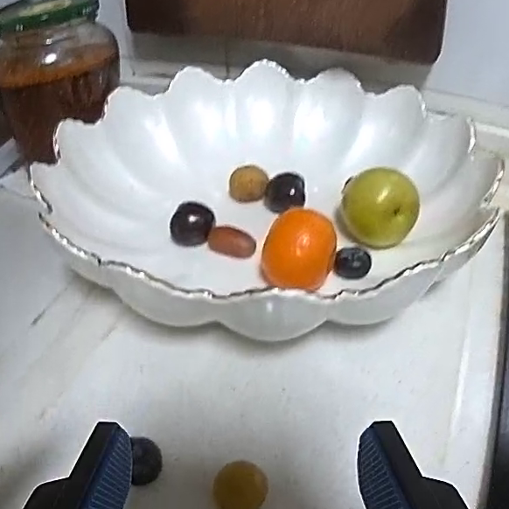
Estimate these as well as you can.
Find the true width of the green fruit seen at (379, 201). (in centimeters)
Approximately 4.7 cm
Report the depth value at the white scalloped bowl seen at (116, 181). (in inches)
Approximately 14.7 in
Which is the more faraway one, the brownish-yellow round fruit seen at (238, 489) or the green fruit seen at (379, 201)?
The green fruit
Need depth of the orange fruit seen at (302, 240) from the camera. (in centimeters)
Approximately 27.5 cm
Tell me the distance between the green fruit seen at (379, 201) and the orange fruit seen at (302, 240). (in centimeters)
Approximately 6.2 cm
